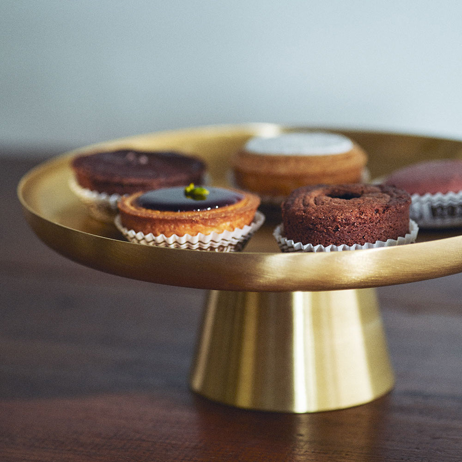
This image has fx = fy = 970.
Depth reading at the pastry with white icing at (x=297, y=162)? I need it in cm. Number only. 54.0
Camera distance of the chocolate brownie cake at (x=136, y=170)? I need it in cm. Number only. 52.7
Tell me the distance from the viewpoint to the spot at pixel (x=407, y=252). I need it in cm. Number only. 38.8
Is the distance from the camera to the spot at pixel (x=69, y=346) smaller than the distance from the camera to the pleated cupcake liner at (x=342, y=247)? Answer yes or no. No
